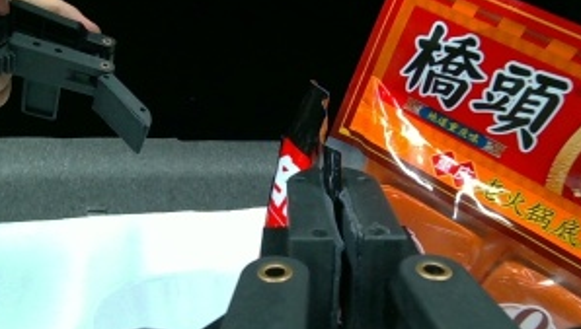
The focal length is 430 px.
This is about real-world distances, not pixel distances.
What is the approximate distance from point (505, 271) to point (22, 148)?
1.734 m

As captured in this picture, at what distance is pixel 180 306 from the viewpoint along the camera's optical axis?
325 mm

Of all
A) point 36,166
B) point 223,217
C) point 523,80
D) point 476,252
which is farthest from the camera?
point 36,166

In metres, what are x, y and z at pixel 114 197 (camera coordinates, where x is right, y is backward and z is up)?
(-0.572, -1.372, -0.108)

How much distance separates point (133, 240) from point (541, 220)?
0.314 metres

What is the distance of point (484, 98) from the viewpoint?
183 mm

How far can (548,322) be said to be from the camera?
18.5cm

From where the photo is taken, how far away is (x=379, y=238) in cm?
7.7

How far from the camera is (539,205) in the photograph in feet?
0.606

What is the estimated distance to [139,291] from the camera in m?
0.332

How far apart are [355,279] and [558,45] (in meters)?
0.141

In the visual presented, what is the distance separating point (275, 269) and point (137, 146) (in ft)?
0.601

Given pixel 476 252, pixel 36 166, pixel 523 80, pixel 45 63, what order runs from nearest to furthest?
pixel 523 80, pixel 476 252, pixel 45 63, pixel 36 166

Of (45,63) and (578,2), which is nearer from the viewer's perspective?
(45,63)

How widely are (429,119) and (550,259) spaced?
3.21 inches

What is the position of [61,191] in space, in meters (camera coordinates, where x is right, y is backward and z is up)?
(-0.749, -1.381, -0.089)

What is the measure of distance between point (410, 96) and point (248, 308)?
162 mm

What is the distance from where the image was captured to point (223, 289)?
34.2 centimetres

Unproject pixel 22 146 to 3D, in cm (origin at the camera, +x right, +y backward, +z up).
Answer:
(-98.3, -155.2, 6.4)

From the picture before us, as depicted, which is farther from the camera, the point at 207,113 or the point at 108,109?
the point at 207,113

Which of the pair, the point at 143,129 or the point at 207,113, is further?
the point at 207,113

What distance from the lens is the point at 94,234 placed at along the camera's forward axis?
0.373 metres

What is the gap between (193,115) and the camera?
1.116 metres
